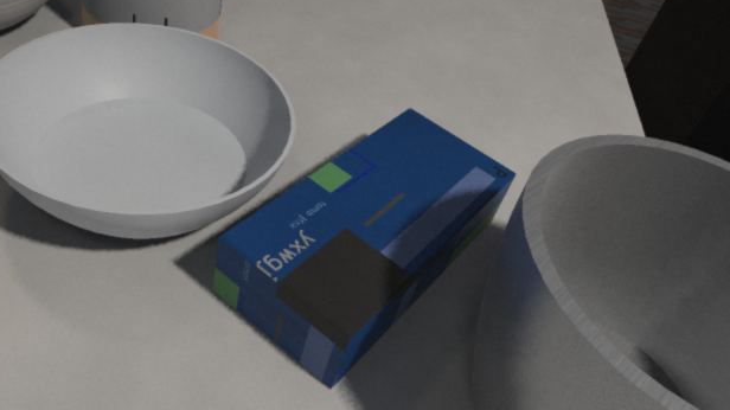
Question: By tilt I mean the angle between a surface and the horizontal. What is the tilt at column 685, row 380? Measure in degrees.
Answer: 74 degrees

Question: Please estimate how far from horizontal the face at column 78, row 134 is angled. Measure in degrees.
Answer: 0 degrees

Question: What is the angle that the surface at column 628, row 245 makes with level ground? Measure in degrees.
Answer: 81 degrees

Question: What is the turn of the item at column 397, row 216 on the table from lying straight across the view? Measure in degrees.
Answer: 53 degrees

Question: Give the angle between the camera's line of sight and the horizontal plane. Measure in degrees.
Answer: 43 degrees

